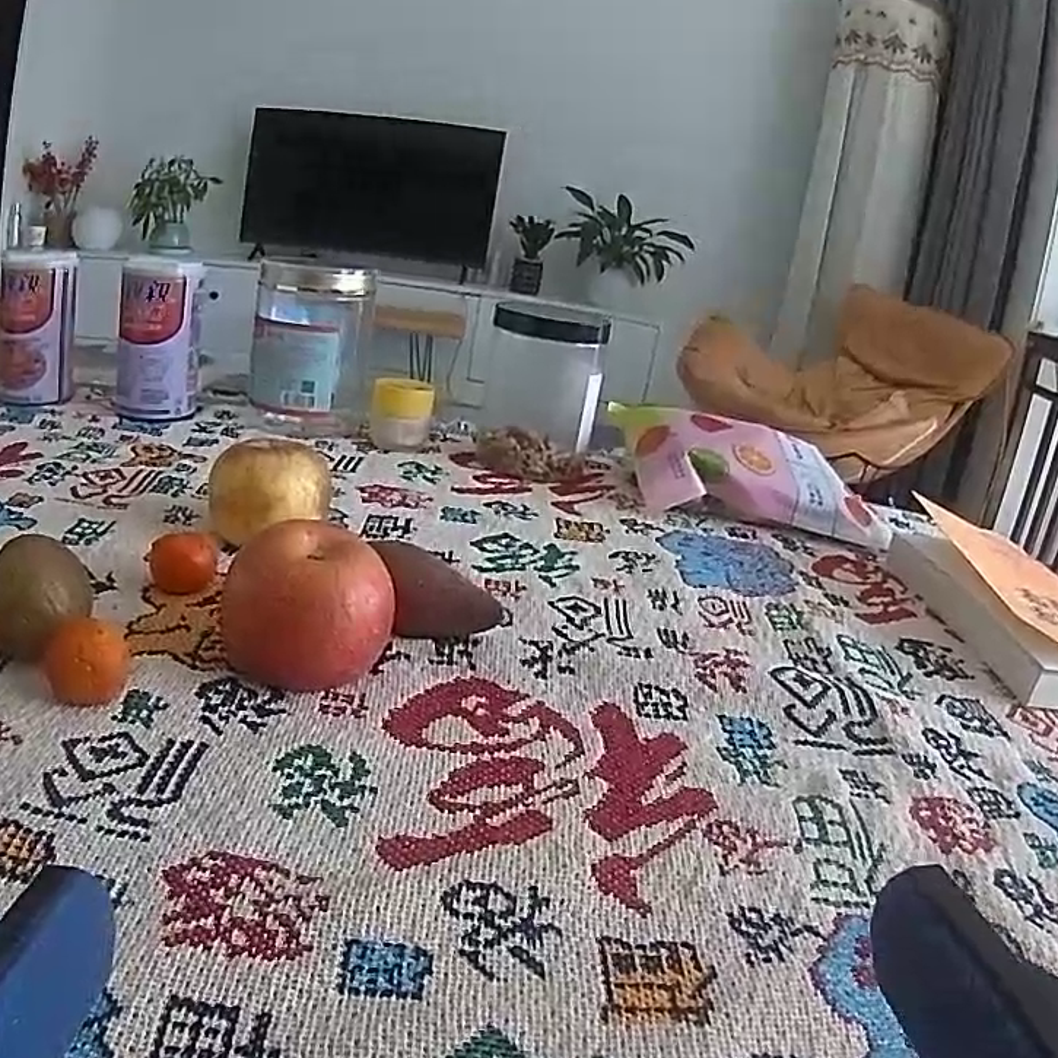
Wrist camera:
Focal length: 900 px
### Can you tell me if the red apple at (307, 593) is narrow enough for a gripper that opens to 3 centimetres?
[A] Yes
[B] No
[B]

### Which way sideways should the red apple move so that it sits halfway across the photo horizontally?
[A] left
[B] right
[B]

